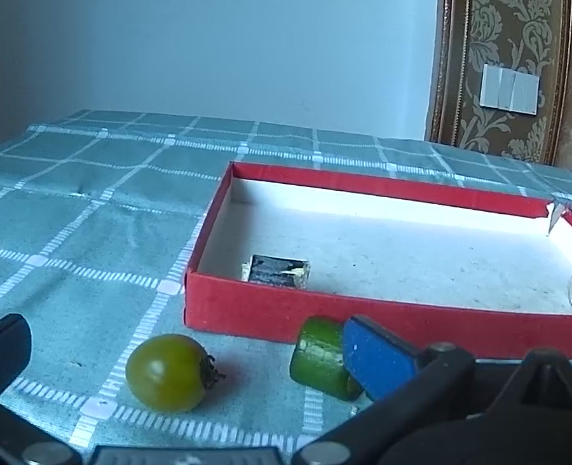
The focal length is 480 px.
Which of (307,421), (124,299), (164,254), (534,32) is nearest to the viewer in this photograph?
(307,421)

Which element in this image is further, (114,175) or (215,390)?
(114,175)

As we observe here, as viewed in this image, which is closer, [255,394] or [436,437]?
[436,437]

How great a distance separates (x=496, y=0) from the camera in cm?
84.6

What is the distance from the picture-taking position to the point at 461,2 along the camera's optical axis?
32.43 inches

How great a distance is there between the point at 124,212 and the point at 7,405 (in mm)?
214

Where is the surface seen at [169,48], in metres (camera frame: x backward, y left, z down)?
(-0.824, 0.211, -0.347)

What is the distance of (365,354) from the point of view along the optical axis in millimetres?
131

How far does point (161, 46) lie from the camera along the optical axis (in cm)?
81.8

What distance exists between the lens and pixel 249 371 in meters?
0.215

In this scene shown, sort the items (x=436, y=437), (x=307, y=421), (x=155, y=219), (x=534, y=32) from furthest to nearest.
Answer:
(x=534, y=32) → (x=155, y=219) → (x=307, y=421) → (x=436, y=437)

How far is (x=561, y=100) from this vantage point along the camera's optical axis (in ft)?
3.207

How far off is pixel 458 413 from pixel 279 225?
27.7cm

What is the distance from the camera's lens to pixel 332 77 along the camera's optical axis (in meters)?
0.911

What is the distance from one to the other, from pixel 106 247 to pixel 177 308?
0.083 meters

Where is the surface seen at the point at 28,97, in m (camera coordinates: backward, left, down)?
(-0.795, 0.492, -0.263)

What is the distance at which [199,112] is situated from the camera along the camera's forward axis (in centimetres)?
88.5

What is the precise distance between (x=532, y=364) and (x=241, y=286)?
0.149 m

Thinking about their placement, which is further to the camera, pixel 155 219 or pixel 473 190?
pixel 473 190

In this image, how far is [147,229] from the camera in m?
0.337

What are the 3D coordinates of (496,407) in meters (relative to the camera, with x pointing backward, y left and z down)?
(-0.076, -0.039, 0.031)

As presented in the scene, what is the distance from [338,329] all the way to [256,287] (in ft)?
0.141
